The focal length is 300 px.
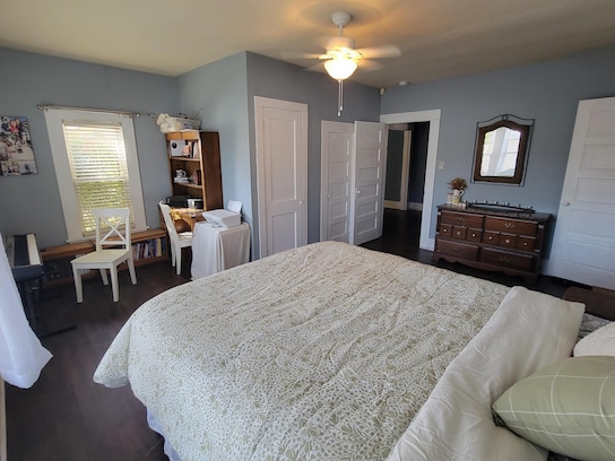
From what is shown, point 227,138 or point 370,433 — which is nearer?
point 370,433

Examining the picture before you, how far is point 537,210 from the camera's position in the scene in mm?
3678

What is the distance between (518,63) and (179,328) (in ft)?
14.3

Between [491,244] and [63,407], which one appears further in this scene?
[491,244]

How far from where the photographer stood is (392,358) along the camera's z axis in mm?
1216

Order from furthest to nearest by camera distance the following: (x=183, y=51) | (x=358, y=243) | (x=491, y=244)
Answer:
(x=358, y=243) → (x=491, y=244) → (x=183, y=51)

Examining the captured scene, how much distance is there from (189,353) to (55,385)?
1.52m

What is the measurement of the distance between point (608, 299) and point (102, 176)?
4.99 m

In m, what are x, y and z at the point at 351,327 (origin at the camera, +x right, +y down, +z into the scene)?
(0.21, 0.46, 1.45)

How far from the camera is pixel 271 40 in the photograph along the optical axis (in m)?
2.68

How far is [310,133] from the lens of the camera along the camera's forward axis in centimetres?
383

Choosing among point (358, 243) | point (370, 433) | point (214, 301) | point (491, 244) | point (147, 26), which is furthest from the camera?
point (358, 243)

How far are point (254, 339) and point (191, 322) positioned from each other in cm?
34

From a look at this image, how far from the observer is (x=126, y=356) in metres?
1.60

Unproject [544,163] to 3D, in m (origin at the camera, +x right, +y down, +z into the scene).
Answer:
(2.87, -0.82, 3.56)

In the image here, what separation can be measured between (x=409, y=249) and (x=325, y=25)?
11.3 feet

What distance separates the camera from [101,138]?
3.64 metres

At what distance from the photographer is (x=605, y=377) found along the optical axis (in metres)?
0.78

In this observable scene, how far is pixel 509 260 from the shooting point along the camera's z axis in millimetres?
3570

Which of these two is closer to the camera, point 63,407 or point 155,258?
point 63,407

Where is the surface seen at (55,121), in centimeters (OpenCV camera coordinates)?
(-275, -120, 330)

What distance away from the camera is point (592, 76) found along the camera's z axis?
3.09 meters

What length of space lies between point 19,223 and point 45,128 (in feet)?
3.48
